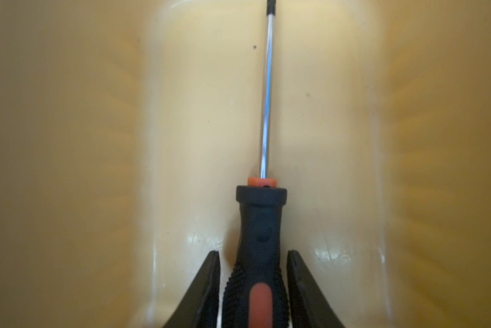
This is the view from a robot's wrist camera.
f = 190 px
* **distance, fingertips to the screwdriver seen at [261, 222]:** 0.022 m
